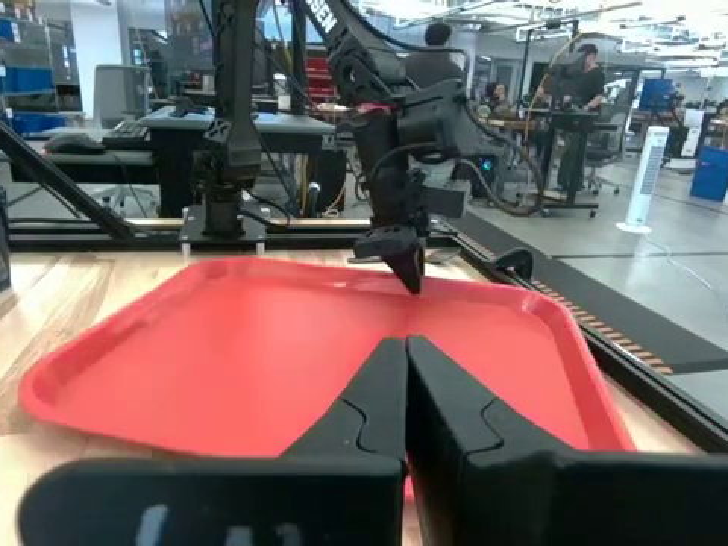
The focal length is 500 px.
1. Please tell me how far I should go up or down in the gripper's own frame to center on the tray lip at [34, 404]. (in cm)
14.4 cm down
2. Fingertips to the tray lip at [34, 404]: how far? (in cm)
32.8 cm
